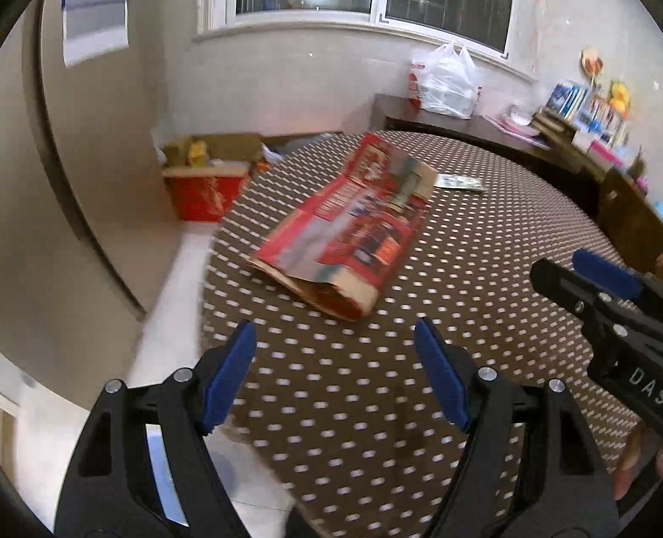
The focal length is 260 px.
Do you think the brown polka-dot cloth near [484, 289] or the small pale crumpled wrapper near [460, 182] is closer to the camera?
The brown polka-dot cloth
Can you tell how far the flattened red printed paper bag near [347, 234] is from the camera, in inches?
About 7.4 inches
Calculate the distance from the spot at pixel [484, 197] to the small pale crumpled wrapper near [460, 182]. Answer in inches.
About 1.4 inches
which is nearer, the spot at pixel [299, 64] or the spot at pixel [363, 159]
The spot at pixel [363, 159]
